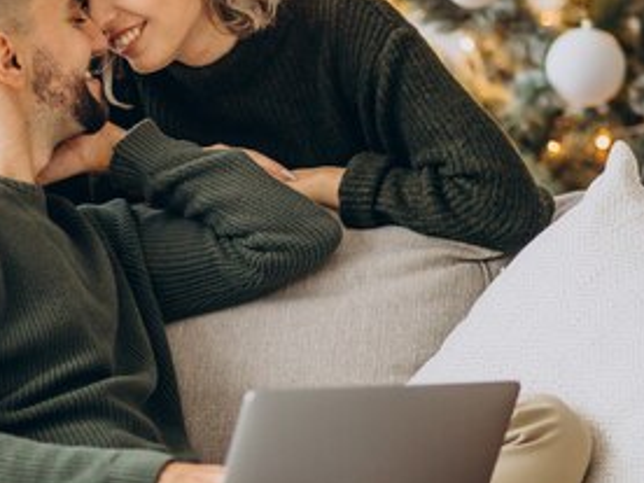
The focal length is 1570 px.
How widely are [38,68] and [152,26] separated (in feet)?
0.89

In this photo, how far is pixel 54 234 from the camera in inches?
68.1

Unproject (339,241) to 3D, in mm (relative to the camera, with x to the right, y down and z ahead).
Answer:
(21, 0, 1950)

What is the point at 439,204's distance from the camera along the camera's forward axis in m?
2.00

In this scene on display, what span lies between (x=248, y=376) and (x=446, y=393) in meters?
0.60

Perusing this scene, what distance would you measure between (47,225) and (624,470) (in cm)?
67

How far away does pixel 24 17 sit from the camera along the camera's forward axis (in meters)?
1.82

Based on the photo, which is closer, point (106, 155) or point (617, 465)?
point (617, 465)

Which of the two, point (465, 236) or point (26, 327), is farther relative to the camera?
point (465, 236)

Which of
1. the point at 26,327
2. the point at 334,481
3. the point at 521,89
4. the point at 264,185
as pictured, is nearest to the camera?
the point at 334,481

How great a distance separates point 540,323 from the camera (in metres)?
1.79

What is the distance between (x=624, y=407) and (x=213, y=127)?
30.2 inches

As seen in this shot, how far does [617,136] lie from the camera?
3350 mm

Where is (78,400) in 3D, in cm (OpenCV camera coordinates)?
(-25, 16, 160)

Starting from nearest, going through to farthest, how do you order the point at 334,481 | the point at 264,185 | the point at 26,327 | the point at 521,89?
1. the point at 334,481
2. the point at 26,327
3. the point at 264,185
4. the point at 521,89

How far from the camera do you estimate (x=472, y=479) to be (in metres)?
1.38

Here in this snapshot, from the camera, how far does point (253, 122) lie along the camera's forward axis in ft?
7.08

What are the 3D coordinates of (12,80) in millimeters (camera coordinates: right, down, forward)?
(-358, -187, 1799)

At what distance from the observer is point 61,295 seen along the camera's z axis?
1644mm

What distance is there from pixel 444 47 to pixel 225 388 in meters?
2.49

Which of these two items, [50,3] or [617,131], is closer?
[50,3]

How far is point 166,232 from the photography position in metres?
1.94

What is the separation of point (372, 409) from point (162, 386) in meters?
0.61
